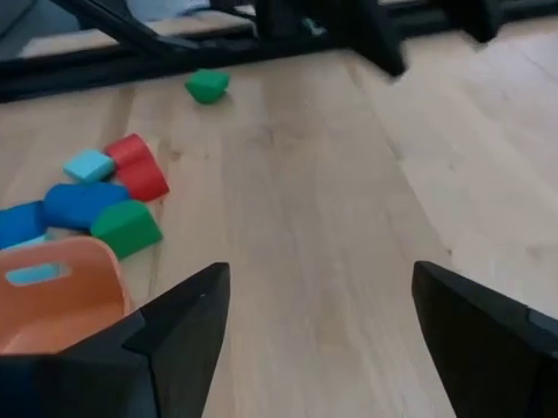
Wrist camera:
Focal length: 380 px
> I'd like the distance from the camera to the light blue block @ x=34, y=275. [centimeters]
20.4 centimeters.
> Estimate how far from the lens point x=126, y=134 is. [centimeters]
36.6 centimeters.
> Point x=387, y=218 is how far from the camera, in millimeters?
260 millimeters.
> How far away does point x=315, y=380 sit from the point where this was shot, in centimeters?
19.2 centimeters.
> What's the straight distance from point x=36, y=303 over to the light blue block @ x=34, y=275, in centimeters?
2.3 centimeters.
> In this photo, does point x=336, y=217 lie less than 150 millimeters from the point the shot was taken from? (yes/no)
No.
